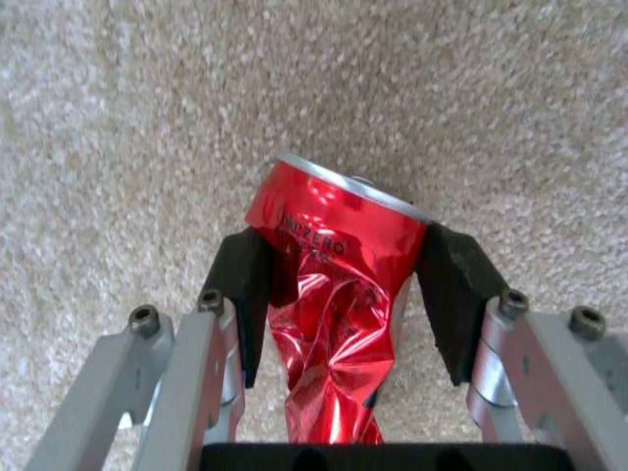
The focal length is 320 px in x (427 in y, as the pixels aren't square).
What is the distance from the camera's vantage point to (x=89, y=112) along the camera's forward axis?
0.13 meters

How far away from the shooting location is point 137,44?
121 mm

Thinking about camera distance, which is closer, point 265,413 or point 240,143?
point 240,143

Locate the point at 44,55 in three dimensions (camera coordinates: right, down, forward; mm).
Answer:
(-105, -53, 123)

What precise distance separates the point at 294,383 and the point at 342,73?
0.09m

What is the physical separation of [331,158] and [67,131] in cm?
11.1

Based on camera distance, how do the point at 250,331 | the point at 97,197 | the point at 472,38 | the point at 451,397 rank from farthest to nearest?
the point at 451,397
the point at 97,197
the point at 472,38
the point at 250,331

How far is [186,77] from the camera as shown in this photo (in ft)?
0.41

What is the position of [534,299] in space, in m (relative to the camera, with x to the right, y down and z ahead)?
(0.104, 0.022, 0.149)

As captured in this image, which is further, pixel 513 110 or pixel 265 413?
pixel 265 413

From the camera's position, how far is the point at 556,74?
118 mm

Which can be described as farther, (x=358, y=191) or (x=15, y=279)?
(x=15, y=279)

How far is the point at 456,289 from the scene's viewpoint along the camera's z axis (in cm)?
9.6

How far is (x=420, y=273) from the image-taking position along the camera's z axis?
4.76 inches

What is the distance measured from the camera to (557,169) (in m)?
0.13

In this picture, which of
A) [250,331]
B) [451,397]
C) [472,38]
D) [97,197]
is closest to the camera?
[250,331]

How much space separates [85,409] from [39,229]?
12.4cm

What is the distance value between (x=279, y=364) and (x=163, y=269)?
0.226 feet

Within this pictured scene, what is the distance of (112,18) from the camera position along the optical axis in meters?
0.12

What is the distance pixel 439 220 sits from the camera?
138mm

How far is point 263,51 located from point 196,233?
67 mm

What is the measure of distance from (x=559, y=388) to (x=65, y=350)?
0.698 feet

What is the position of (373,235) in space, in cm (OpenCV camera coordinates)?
(1.8, 0.0, 9.9)
